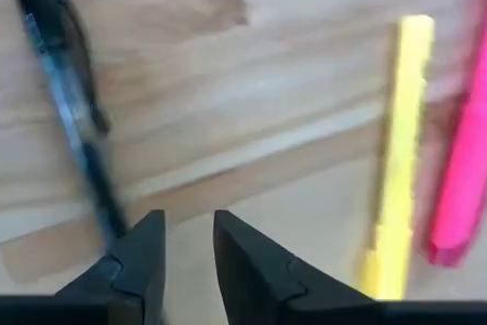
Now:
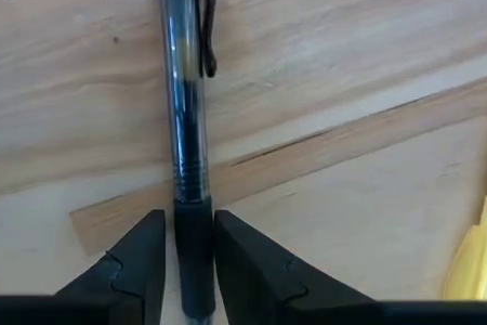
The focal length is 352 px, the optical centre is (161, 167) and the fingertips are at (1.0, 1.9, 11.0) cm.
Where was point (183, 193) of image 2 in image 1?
[104, 227]
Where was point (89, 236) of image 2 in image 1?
[16, 267]
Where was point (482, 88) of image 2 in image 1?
[364, 131]
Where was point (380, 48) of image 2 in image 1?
[279, 96]
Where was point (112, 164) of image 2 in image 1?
[35, 198]
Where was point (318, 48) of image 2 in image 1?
[225, 95]
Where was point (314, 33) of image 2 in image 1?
[221, 82]
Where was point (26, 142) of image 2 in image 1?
out of view
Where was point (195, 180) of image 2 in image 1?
[112, 215]
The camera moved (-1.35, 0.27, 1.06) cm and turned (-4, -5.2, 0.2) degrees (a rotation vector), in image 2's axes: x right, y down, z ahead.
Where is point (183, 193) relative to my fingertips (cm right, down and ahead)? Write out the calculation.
In image 1: (104, 227)
Lens distortion: small
Without the rotation = (104, 227) rotated by (4, 5.2, -0.2) degrees = (137, 202)
Disparity in x = 137 − 183 = -46 px
Pixels from centre = 137 − 161 = -24 px
Depth = (focal length × move right − pixels from centre × move ahead) / disparity = (352 × (-1.35) − (-24) × 1.06) / (-46) = (-475.2 − (-25.44)) / (-46) = -449.76 / (-46) = 9.8 cm
Right of the camera = (x − centre x) × depth / focal length = (183 − 161) × 9.8 / 352 = 0.6 cm
Down from the camera = (y − centre y) × depth / focal length = (193 − 167) × 9.8 / 352 = 0.7 cm
Offset = (right, down, depth) − fingertips = (0.6, 0.7, 9.8) − (1.0, 1.9, 11.0) = (-0.4, -1.2, -1.2) cm
Between the fingers? maybe
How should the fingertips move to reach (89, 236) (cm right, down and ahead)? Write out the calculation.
In image 1: (16, 267)
Lens distortion: small
Without the rotation = (16, 267) rotated by (4, 5.2, -0.2) degrees = (54, 239)
Disparity in x = 54 − 89 = -35 px
Pixels from centre = 54 − 161 = -107 px
Depth = (focal length × move right − pixels from centre × move ahead) / disparity = (352 × (-1.35) − (-107) × 1.06) / (-35) = (-475.2 − (-113.42)) / (-35) = -361.78 / (-35) = 10.3 cm
Right of the camera = (x − centre x) × depth / focal length = (89 − 161) × 10.3 / 352 = -2.1 cm
Down from the camera = (y − centre y) × depth / focal length = (236 − 167) × 10.3 / 352 = 2.0 cm
Offset = (right, down, depth) − fingertips = (-2.1, 2.0, 10.3) − (1.0, 1.9, 11.0) = (-3.1, 0.1, -0.7) cm
Between the fingers? maybe
